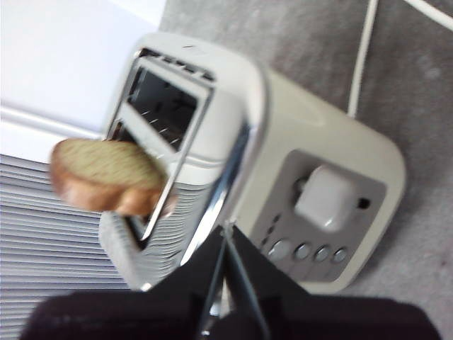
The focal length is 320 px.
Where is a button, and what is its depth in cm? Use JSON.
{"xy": [325, 199], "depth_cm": 16.2}
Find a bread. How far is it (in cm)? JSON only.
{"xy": [107, 174], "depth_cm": 22.1}
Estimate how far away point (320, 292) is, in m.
0.240
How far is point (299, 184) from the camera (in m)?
0.174
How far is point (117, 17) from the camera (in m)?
0.851
